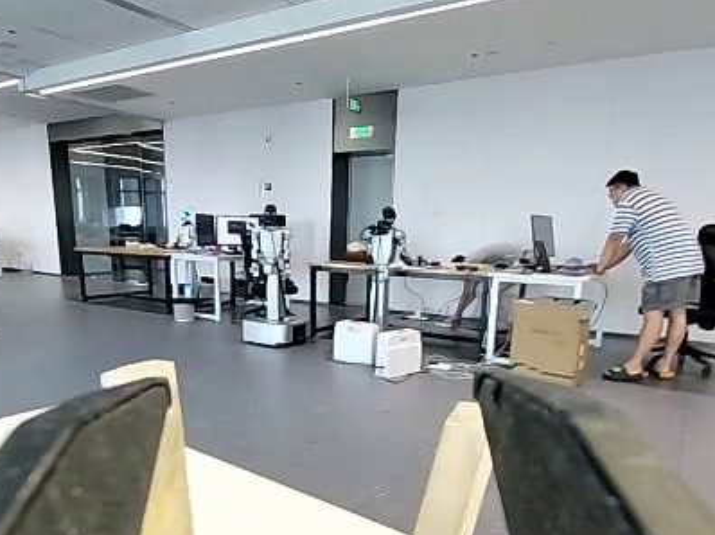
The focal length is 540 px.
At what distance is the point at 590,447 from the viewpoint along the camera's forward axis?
64 millimetres

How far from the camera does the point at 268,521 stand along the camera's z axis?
1.649ft

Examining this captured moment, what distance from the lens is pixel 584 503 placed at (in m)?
0.063

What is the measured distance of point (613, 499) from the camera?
0.060 metres

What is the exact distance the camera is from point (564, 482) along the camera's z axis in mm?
67

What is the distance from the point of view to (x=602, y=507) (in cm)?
6.0

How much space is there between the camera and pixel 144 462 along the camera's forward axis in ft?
0.278

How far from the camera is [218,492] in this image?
1.802ft

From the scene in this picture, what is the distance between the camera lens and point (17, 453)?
0.205 feet
